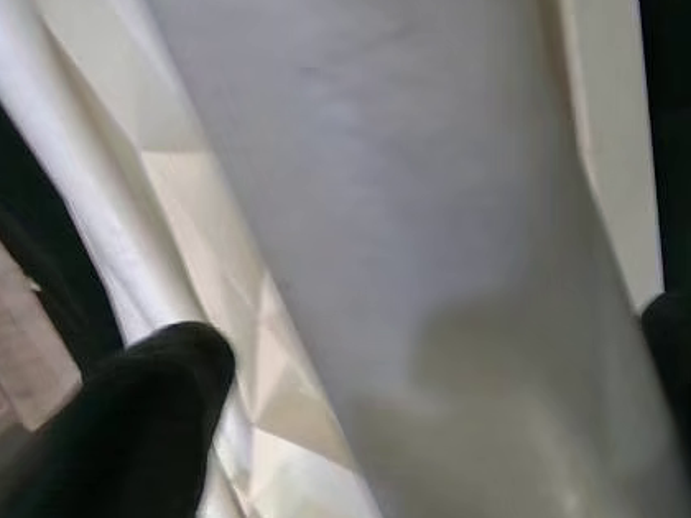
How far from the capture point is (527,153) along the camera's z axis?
64 mm

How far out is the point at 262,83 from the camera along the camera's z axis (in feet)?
0.224

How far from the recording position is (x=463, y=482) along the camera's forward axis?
0.237 ft

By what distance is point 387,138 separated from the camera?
0.063 m

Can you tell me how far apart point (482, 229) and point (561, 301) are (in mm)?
11

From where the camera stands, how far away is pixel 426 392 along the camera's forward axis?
0.070 metres

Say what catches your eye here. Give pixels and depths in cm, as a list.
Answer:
- tube (412, 219): 6.4 cm

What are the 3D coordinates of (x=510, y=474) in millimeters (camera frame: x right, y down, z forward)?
(18, 23, 69)

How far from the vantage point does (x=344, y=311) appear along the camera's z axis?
7.1 centimetres

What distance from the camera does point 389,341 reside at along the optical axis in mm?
70

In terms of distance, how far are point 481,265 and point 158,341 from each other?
2.04 inches

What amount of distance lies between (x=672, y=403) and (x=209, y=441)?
0.193 ft

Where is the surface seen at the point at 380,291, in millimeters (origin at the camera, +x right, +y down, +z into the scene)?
(4, 3, 68)

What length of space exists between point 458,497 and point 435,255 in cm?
2.8

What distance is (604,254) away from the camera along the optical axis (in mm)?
69
